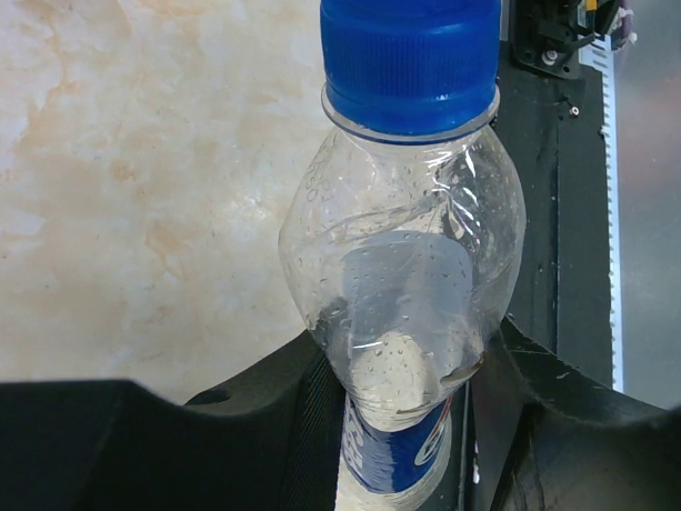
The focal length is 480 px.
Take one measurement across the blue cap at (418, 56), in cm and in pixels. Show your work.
Actual span: about 2.8 cm
Edge pixels: (323, 56), (498, 56)
Span in pixels = 498 - 323 = 175 px
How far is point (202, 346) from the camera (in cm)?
27.7
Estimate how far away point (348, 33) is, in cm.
7.0
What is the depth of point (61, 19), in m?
0.291
